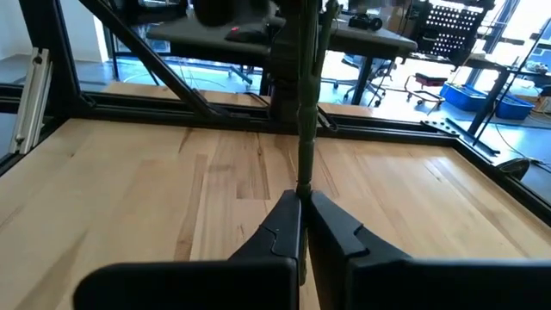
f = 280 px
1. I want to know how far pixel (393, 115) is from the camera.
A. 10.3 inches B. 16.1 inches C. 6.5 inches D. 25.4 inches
D
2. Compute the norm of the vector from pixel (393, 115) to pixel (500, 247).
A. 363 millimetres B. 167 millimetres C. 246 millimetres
A
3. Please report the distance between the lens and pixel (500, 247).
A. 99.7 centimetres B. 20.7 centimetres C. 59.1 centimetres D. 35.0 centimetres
D
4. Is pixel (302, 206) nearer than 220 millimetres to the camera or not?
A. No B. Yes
B
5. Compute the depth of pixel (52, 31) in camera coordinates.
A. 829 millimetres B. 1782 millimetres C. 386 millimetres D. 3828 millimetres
C
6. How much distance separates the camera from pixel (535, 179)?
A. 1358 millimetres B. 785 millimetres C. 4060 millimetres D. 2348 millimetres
D
